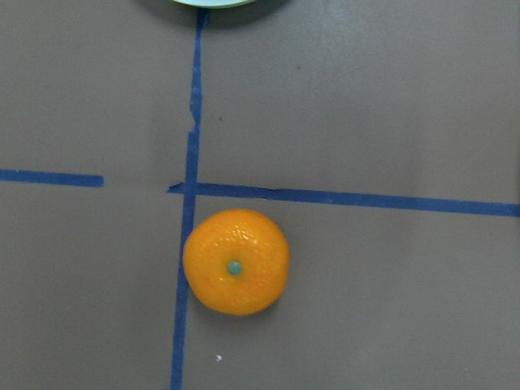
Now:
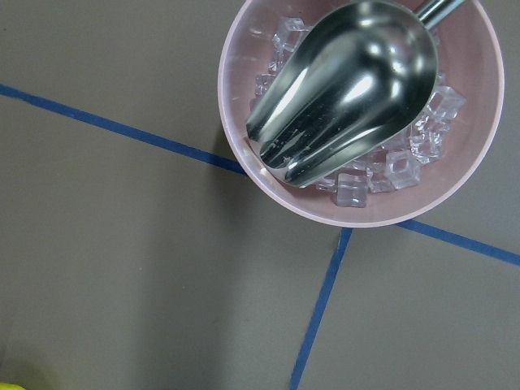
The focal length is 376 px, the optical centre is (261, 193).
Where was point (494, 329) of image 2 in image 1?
out of view
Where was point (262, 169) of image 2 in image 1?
out of view
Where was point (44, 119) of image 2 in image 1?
[298, 213]
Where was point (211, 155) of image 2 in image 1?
[519, 206]
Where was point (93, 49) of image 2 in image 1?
[338, 115]
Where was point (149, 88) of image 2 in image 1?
[420, 145]
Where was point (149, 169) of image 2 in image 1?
[445, 243]
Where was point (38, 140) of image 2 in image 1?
[297, 242]
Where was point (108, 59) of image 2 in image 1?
[360, 123]
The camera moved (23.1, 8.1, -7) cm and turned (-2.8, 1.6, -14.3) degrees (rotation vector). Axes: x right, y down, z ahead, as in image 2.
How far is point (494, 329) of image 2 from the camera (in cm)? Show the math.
Same point in image 1: out of view, so can't triangulate
Depth by eye: about 35.8 cm
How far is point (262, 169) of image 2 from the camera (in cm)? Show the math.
Same point in image 1: out of view, so can't triangulate
Depth by eye: about 29.7 cm
